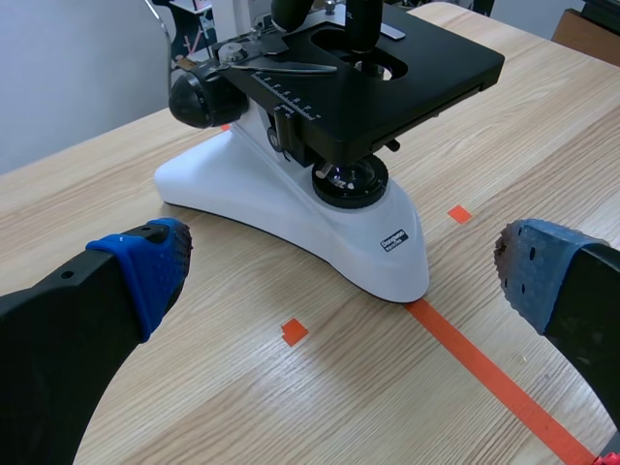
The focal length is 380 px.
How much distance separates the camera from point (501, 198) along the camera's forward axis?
1.355ft

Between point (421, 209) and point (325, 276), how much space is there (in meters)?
0.133

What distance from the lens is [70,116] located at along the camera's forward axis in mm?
1098

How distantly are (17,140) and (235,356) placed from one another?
991 mm

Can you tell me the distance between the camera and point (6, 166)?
0.920 m

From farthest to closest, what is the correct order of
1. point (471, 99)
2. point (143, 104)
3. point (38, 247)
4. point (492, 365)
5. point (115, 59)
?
point (143, 104) > point (115, 59) > point (471, 99) > point (38, 247) > point (492, 365)

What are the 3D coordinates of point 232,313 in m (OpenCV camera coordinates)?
(-0.071, 0.065, 0.336)

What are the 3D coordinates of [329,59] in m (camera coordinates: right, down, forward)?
(0.011, -0.119, 0.251)

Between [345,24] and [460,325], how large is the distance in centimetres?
25.2

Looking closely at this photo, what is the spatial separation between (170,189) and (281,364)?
0.221 m

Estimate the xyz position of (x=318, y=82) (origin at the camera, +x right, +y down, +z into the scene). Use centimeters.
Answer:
(0.3, -9.7, 23.5)

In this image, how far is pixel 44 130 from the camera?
3.342ft

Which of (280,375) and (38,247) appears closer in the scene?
(280,375)

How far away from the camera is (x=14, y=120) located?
3.058ft

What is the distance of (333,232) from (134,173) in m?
0.286

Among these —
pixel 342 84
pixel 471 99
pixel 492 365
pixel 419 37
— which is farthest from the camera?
pixel 471 99

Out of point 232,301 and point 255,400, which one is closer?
point 255,400

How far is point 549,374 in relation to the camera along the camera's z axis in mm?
295

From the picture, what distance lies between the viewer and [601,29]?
88.2cm

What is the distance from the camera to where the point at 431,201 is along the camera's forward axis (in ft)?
1.356

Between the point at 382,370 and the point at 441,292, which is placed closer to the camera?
the point at 382,370

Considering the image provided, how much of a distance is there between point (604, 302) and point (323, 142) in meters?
0.160

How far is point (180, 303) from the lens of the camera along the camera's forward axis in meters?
0.343
